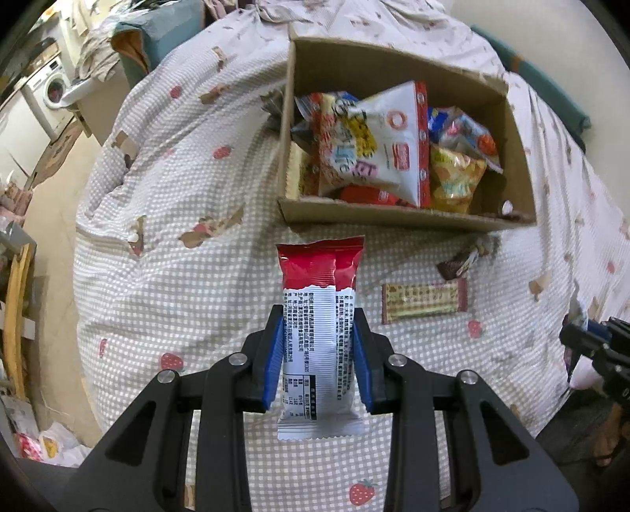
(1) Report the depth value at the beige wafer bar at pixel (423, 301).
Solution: around 20.9 cm
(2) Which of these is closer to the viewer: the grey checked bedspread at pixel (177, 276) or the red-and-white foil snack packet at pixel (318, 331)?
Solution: the red-and-white foil snack packet
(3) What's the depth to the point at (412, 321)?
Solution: around 21.3 cm
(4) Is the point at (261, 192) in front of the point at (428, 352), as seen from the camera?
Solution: no
